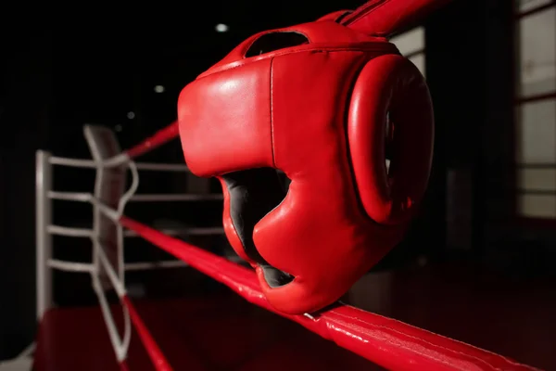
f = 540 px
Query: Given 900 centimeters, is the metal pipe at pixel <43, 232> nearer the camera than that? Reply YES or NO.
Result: YES
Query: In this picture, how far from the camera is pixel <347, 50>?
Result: 111.9 centimeters
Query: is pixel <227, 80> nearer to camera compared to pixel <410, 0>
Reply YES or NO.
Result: NO
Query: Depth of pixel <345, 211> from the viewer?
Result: 113.9 centimeters
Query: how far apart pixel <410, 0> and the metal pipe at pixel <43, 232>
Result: 415.3 centimeters
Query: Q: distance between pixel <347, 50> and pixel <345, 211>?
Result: 33.3 centimeters
